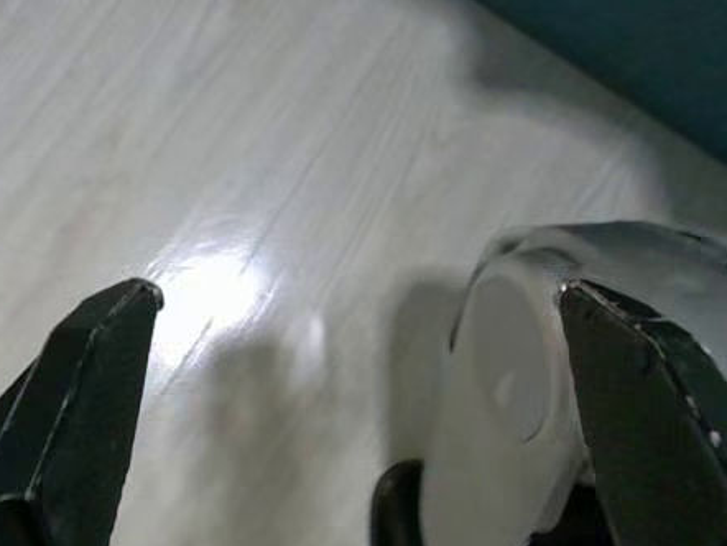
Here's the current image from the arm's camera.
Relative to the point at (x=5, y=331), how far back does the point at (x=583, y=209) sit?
9.7 centimeters
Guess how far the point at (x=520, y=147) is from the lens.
55.7 centimeters
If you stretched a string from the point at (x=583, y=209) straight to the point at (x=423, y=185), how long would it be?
13.5 centimeters
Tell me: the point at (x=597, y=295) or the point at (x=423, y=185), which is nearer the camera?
the point at (x=597, y=295)
